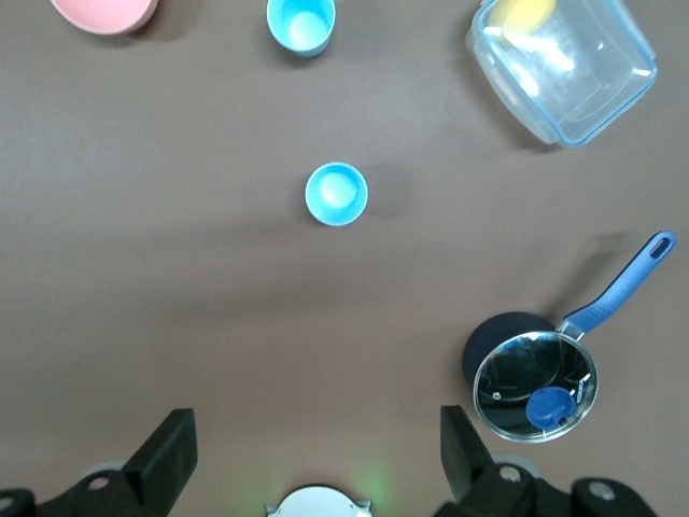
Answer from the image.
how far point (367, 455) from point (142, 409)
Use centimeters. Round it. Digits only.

38

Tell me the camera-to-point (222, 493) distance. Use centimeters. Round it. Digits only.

72

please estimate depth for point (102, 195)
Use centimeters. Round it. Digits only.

60

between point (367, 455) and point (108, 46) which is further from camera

point (367, 455)

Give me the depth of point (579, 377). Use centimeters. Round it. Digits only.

56

